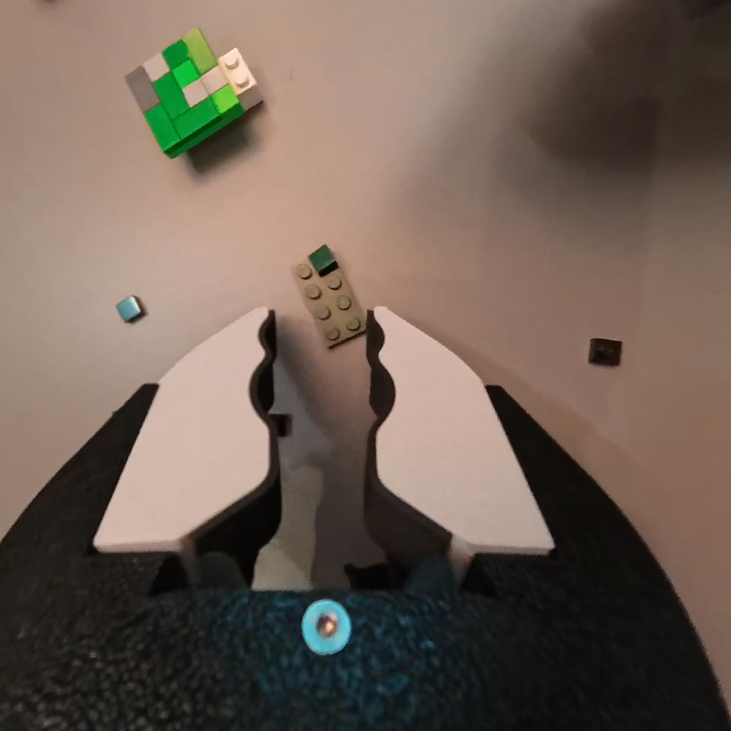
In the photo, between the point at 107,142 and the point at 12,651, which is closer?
the point at 12,651

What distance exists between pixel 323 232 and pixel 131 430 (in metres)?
0.10

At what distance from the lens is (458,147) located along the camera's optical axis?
0.478 feet

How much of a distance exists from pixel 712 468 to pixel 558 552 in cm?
11.3

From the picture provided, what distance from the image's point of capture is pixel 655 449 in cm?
14.7

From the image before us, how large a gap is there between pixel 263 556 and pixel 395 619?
0.11 meters

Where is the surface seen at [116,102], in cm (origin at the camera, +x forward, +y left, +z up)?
(14.7, 10.0, 10.6)

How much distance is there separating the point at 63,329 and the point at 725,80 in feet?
0.82

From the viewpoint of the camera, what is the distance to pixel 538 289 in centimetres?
14.6

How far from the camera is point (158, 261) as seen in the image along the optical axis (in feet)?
0.49

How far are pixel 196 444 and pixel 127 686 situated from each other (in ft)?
0.13

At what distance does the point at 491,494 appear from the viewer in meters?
0.07

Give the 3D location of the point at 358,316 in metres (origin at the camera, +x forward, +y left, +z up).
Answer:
(0.146, 0.004, 0.018)

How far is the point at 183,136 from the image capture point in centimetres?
13.1

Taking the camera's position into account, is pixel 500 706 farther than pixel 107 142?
No

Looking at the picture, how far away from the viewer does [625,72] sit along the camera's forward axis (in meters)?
0.14

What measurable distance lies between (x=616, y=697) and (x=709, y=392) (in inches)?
5.09

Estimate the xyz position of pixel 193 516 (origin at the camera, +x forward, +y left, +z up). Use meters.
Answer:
(0.065, 0.028, -0.024)

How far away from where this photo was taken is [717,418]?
0.479 ft

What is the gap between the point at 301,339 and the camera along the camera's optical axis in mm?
148
